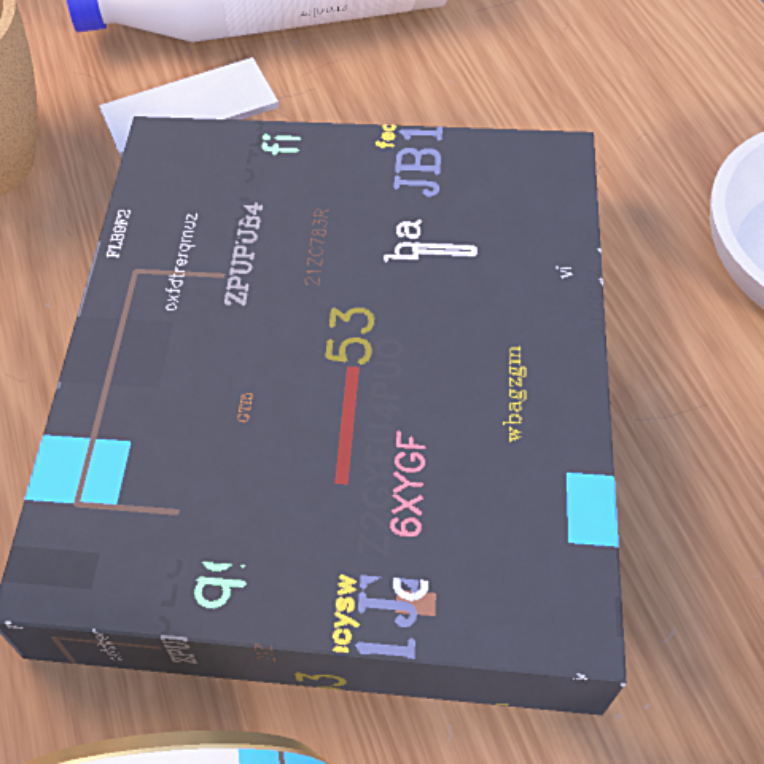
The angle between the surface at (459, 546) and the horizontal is 0 deg.
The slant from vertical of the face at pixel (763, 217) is 90 deg.
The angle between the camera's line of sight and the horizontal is 57 deg.
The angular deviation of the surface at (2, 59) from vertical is 1 deg.
